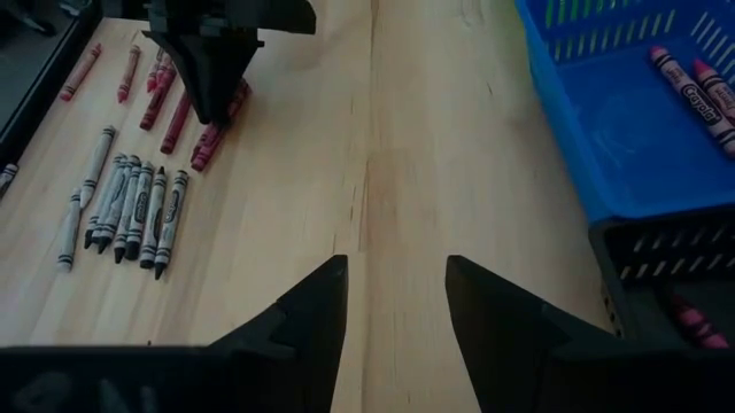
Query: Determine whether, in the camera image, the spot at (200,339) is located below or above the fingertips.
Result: Below
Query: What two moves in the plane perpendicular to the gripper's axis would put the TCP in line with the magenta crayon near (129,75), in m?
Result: Left: 0.27 meters and up: 0.06 meters
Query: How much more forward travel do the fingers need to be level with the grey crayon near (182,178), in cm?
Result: 19 centimeters
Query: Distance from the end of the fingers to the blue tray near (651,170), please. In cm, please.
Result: 17 centimeters
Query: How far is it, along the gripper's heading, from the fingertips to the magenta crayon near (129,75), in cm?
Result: 33 centimeters
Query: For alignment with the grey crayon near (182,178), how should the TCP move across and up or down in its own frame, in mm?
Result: Left: 159 millimeters and down: 21 millimeters
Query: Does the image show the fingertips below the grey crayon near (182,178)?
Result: Yes
